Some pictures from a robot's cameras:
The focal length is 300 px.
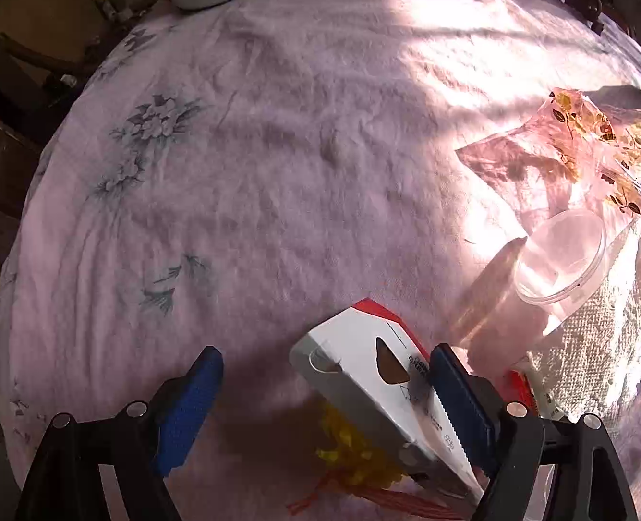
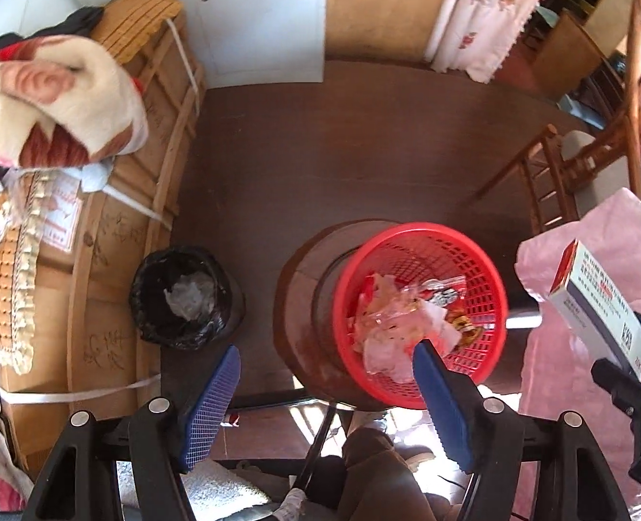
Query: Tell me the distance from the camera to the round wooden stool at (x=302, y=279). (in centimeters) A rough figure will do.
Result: About 47 cm.
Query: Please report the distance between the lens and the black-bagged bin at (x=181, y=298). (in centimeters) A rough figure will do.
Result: About 72 cm.
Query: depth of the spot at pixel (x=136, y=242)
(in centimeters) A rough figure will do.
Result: About 65 cm.
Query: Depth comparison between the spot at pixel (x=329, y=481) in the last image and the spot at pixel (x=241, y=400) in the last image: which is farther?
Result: The spot at pixel (x=241, y=400) in the last image.
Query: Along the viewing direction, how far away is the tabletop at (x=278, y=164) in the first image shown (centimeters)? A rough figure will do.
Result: About 16 cm.
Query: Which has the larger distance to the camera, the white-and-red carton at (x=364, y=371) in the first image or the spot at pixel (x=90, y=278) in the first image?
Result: The spot at pixel (x=90, y=278) in the first image.
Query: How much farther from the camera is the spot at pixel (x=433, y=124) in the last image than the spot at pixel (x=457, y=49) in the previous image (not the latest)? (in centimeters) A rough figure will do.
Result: 87 cm.
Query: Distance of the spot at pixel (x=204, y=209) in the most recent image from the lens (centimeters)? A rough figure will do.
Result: About 91 cm.
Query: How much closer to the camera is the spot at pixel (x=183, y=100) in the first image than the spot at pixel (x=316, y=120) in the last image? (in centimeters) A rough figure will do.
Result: 82 cm.
